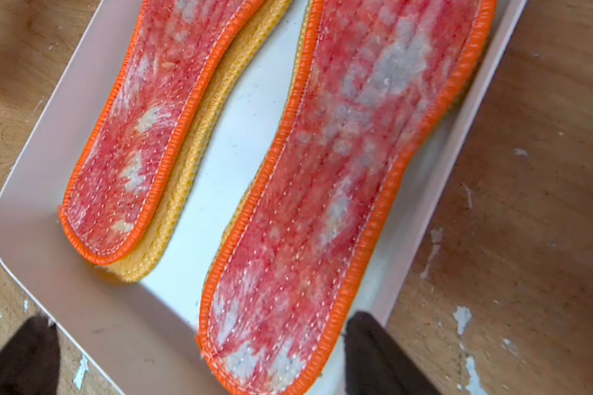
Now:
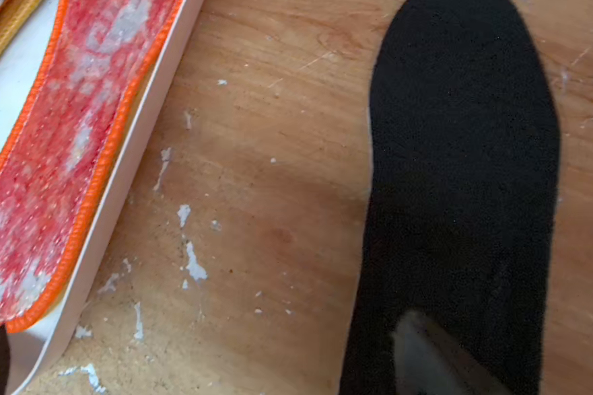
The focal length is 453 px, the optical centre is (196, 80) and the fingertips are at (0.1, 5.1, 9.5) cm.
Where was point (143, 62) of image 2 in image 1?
[420, 127]
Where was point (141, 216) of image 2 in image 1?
[404, 306]
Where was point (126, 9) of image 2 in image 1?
[392, 48]
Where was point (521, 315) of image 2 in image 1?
out of view
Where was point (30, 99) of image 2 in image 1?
[275, 150]
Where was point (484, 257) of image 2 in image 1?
out of view
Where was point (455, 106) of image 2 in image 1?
out of view
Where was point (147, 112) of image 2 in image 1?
[426, 193]
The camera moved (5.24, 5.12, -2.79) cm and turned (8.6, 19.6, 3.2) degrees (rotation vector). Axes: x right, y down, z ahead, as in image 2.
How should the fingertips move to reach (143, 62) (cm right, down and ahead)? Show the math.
In image 1: (420, 127)
Lens distortion: small
Without the rotation = (420, 127) rotated by (-8.6, -19.6, -3.2) degrees = (256, 182)
Shift in y = 182 - 62 = 120 px
Pixels from centre = 182 - 80 = 102 px
Depth = (focal length × move down - pixels from centre × move ahead) / shift = (453 × 5.12 - 102 × (-2.79)) / 120 = (2319.36 - (-284.58)) / 120 = 2603.94 / 120 = 21.7 cm
Right of the camera = (x - centre x) × depth / focal length = (143 - 196) × 21.7 / 453 = -2.5 cm
Down from the camera = (y - centre y) × depth / focal length = (62 - 80) × 21.7 / 453 = -0.9 cm
Offset = (right, down, depth) - fingertips = (-2.5, -0.9, 21.7) - (0.1, 5.1, 9.5) = (-2.6, -6.0, 12.2) cm
Between the fingers? no
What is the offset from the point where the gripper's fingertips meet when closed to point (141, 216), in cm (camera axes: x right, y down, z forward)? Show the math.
In image 1: (404, 306)
Lens distortion: small
Without the rotation = (404, 306) rotated by (-8.6, -19.6, -3.2) degrees = (259, 363)
Shift in y = 363 - 216 = 147 px
Pixels from centre = 363 - 80 = 283 px
Depth = (focal length × move down - pixels from centre × move ahead) / shift = (453 × 5.12 - 283 × (-2.79)) / 147 = (2319.36 - (-789.57)) / 147 = 3108.93 / 147 = 21.1 cm
Right of the camera ≈ -2.6 cm
Down from the camera ≈ 5.9 cm
Offset = (right, down, depth) - fingertips = (-2.6, 5.9, 21.1) - (0.1, 5.1, 9.5) = (-2.7, 0.8, 11.6) cm
Between the fingers? no
